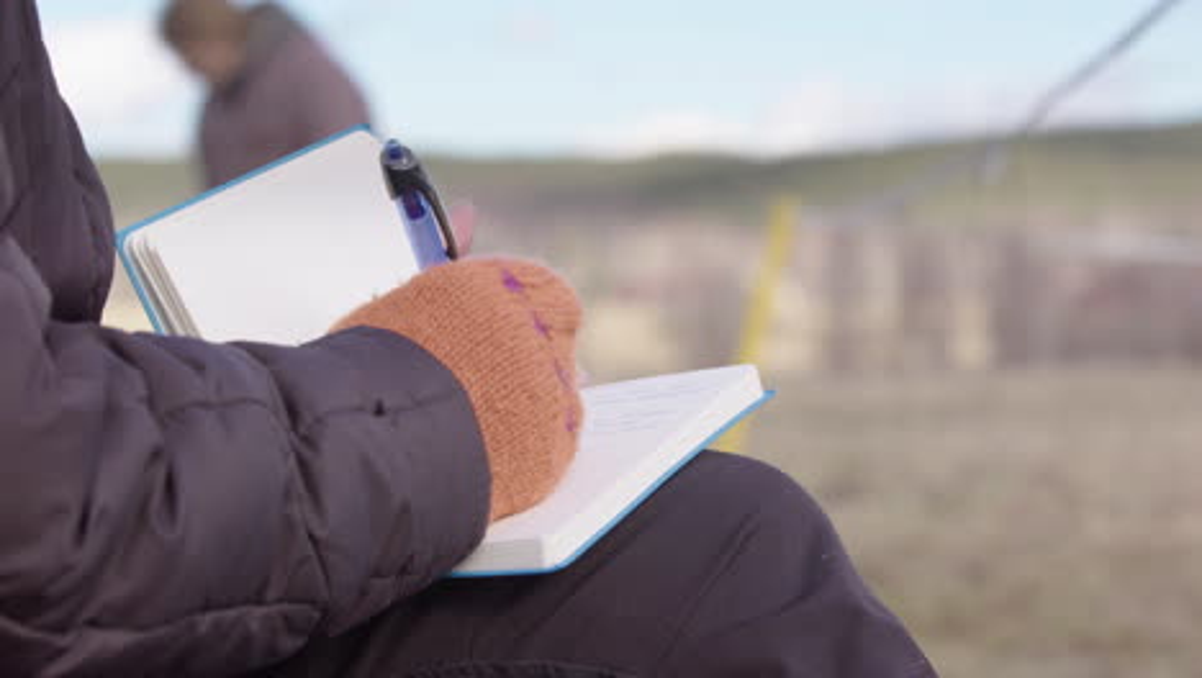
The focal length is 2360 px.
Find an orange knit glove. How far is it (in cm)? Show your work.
Position in the image: (499, 363)
Edges: (448, 265), (561, 476)
Size in pixels = √((561 - 448)² + (476 - 265)²) = 239 px
Real size ≈ 10.3 cm
Depth = focal length × real size / size in pixels = 2360 × 10.3 / 239 = 101.7 cm
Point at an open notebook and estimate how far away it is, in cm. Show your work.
Position in the image: (365, 252)
Edges: (181, 206), (669, 473)
Size in pixels = √((669 - 181)² + (473 - 206)²) = 556 px
Real size ≈ 26.3 cm
Depth = focal length × real size / size in pixels = 2360 × 26.3 / 556 = 111.6 cm
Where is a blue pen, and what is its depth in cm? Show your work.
Position in the image: (417, 206)
Edges: (391, 139), (443, 263)
Size in pixels = √((443 - 391)² + (263 - 139)²) = 134 px
Real size ≈ 6.6 cm
Depth = focal length × real size / size in pixels = 2360 × 6.6 / 134 = 116.2 cm
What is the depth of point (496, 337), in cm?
100.7
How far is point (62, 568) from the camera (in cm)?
86.0
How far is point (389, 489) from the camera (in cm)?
94.8
